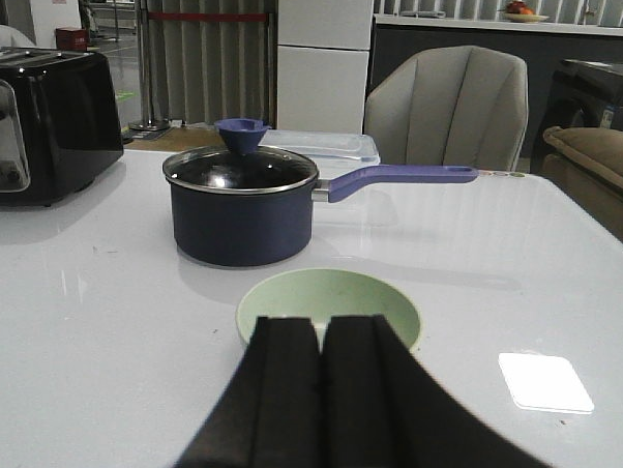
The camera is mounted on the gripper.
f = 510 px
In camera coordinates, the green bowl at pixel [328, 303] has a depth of 43.6cm.
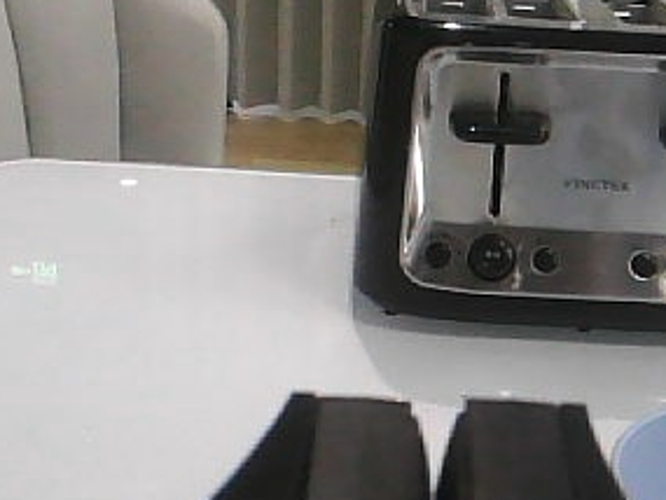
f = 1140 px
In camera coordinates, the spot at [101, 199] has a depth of 86.1cm.
